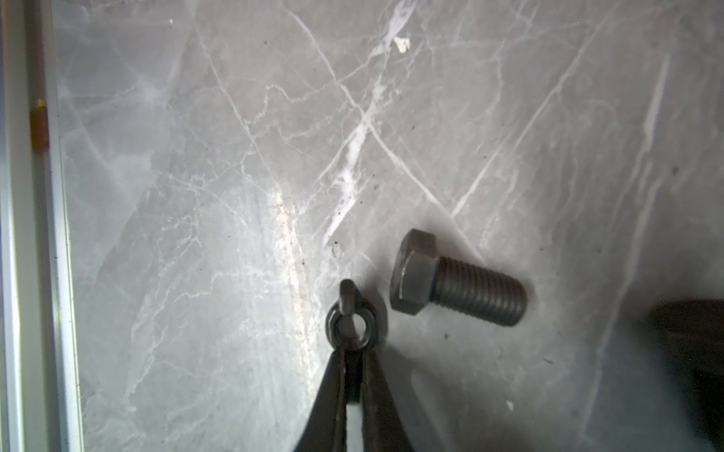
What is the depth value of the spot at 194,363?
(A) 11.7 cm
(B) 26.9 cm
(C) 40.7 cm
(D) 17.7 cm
(A)
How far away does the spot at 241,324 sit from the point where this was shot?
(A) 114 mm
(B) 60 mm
(A)
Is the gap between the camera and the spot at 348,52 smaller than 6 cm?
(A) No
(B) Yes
(A)
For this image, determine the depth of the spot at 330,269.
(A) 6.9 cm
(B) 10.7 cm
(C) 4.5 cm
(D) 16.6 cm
(B)
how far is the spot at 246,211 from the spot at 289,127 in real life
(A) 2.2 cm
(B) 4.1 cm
(B)
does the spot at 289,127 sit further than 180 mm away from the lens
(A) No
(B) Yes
(A)
